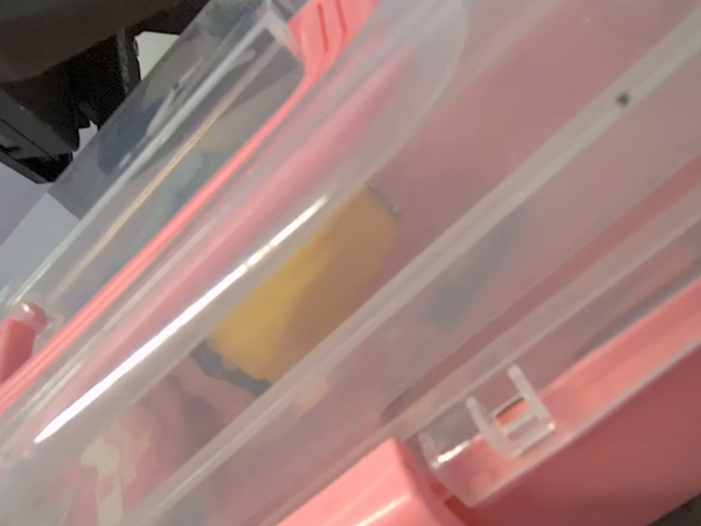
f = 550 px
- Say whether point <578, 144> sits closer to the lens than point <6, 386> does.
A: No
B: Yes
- B
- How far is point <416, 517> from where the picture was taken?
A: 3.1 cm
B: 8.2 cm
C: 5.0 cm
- B
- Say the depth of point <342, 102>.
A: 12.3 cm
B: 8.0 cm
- B
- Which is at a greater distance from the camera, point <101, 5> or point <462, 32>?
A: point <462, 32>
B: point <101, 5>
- B
